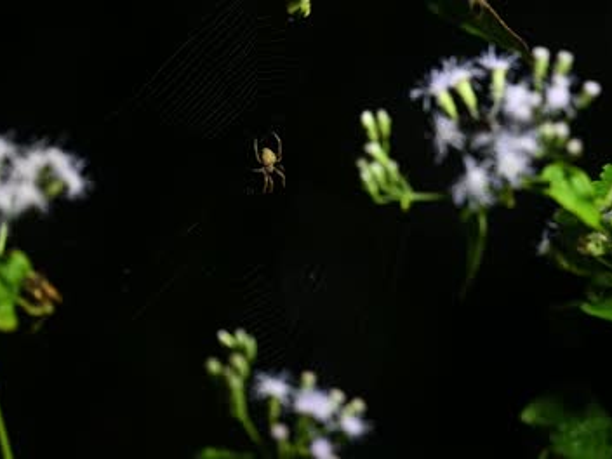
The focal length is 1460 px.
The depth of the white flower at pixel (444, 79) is 40.5 centimeters.
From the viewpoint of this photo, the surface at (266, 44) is 60.6 centimeters away.
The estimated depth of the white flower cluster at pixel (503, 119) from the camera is 39.7 centimeters.
